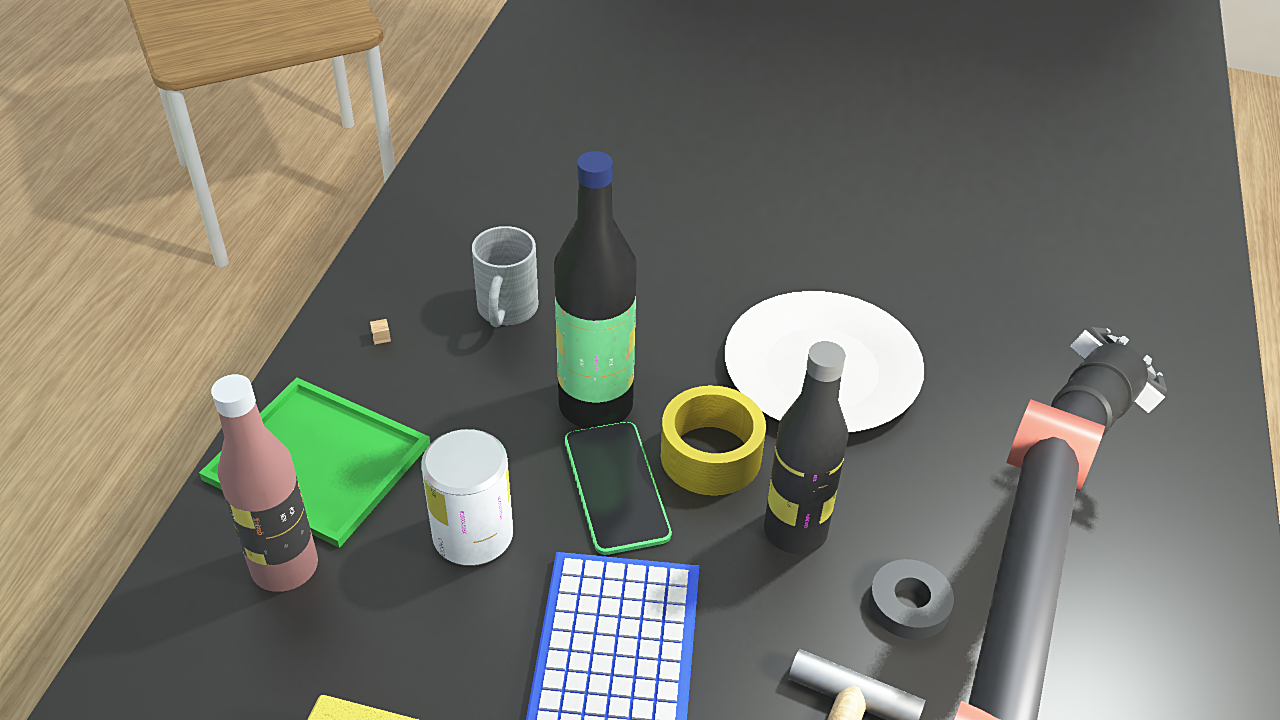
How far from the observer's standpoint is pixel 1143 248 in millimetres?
1488

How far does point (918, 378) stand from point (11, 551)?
5.304ft

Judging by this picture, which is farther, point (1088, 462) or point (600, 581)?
point (600, 581)

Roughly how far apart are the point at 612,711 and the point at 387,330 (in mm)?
504

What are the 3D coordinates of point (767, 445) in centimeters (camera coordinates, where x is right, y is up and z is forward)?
(12.7, -8.5, 126.1)

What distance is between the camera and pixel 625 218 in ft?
4.94

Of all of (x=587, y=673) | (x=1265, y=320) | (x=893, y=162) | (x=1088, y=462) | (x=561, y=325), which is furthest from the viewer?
(x=1265, y=320)

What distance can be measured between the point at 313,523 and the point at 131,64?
2419 millimetres

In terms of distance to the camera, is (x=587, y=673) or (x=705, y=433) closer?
(x=587, y=673)

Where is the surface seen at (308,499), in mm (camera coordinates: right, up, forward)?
(-312, -131, 1197)

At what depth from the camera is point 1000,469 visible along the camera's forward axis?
4.088ft

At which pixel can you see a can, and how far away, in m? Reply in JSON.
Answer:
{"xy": [468, 496], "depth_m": 1.077}

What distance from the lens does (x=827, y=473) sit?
3.577ft

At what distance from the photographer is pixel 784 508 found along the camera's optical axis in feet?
3.71

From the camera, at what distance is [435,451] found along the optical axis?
1.10 metres

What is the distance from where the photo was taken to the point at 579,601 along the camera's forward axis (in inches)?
43.61

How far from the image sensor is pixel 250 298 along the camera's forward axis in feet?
8.53

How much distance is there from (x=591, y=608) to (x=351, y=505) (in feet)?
0.85
